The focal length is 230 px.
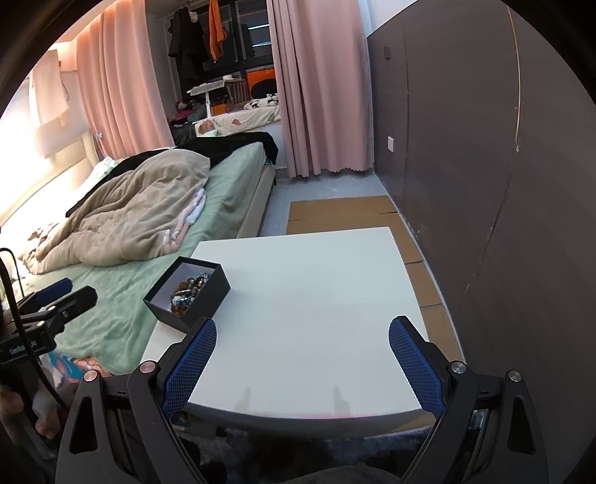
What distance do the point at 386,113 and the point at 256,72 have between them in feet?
5.29

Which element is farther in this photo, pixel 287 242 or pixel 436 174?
pixel 436 174

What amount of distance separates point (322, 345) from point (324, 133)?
165.5 cm

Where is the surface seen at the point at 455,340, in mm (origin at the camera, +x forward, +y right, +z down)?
(658, 559, 307)

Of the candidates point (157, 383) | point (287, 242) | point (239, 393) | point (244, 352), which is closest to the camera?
point (157, 383)

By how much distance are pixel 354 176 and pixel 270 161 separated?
71.3 centimetres

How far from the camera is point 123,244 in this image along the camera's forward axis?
463 millimetres

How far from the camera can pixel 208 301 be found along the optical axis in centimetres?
34.0

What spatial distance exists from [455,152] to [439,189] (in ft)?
0.65

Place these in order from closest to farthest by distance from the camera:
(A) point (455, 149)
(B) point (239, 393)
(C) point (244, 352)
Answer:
(B) point (239, 393) → (C) point (244, 352) → (A) point (455, 149)

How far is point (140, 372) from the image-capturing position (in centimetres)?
6.1

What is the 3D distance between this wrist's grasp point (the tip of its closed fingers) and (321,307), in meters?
0.22

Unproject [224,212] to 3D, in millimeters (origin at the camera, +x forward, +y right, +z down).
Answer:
(739, -261, -149)

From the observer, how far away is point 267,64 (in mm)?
1889

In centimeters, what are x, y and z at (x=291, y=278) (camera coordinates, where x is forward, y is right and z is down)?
(40.1, -1.6, 3.9)

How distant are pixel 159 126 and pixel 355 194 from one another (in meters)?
1.75

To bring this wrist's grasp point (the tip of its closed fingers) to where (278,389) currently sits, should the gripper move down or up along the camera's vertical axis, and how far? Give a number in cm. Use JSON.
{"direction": "down", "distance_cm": 13.0}

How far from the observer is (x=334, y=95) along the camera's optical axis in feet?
4.47

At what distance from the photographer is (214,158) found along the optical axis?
107.9 cm

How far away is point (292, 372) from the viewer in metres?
0.27

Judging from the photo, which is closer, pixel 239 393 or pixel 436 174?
pixel 239 393

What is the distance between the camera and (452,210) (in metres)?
0.70

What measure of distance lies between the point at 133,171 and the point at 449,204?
1.24m

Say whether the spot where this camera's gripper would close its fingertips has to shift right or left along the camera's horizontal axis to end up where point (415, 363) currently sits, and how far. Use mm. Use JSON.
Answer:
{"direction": "right", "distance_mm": 46}

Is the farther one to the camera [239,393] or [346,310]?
[346,310]

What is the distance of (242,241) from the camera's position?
1.660 ft

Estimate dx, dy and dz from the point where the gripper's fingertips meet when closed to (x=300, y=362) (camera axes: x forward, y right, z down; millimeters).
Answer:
(150, -2, 102)
